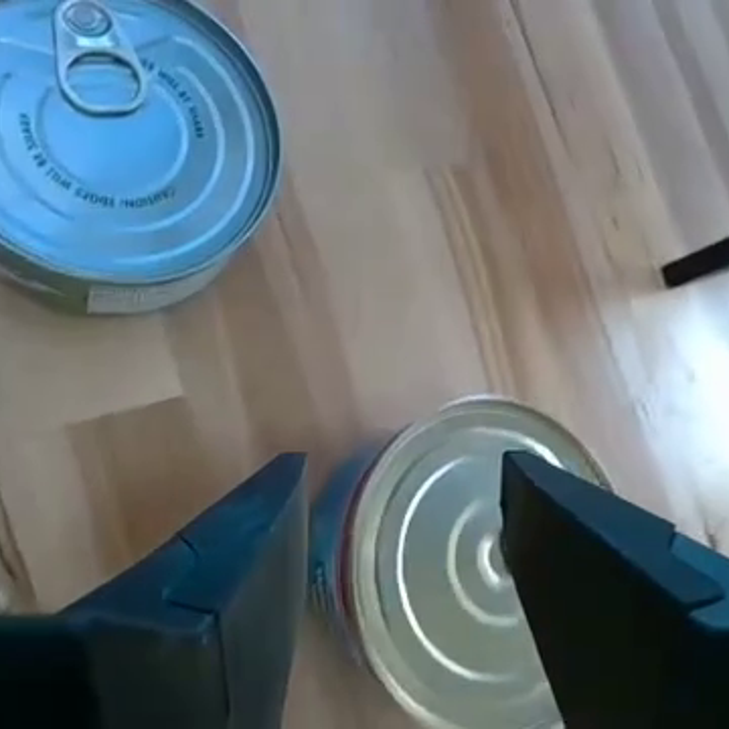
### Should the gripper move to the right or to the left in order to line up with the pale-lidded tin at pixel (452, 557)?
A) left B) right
B

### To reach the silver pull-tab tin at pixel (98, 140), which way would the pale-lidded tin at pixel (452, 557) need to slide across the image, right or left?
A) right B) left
B

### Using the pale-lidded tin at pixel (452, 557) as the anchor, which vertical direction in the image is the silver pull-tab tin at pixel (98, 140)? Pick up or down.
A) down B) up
B

